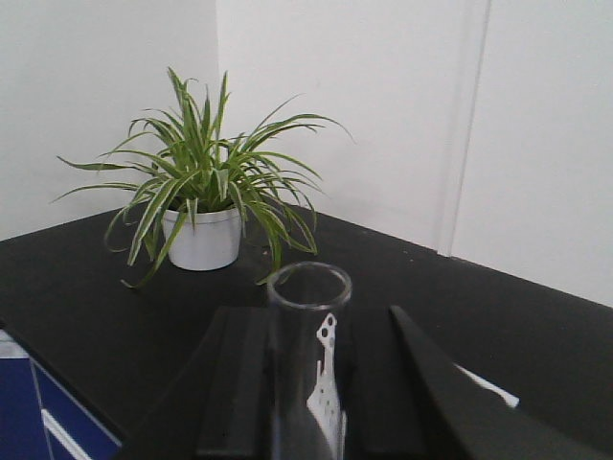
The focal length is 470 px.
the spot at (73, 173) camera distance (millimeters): 1096
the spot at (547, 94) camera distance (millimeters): 841
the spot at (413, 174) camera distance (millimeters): 1053
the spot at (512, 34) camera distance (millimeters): 850
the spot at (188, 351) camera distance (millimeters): 697
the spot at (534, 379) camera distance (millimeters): 681
